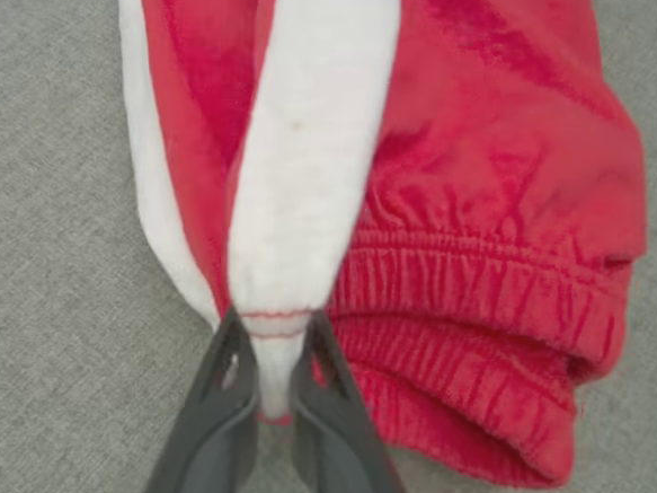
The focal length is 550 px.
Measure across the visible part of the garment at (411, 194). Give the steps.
Real size ~ 13.1 cm
Endpoints: (138, 194), (642, 194)
Size in pixels = 642 - 138 = 504 px
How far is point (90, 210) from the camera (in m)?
0.17
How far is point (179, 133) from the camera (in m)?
0.15
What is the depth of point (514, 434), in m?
0.12
